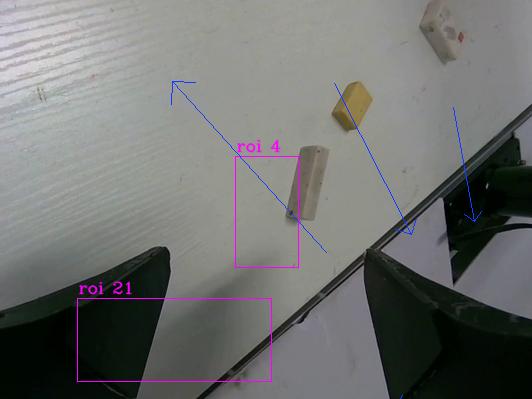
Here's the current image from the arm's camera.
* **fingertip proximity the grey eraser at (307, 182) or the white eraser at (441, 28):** the grey eraser
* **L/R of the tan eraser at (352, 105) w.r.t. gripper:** right
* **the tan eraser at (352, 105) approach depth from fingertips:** 0.16 m
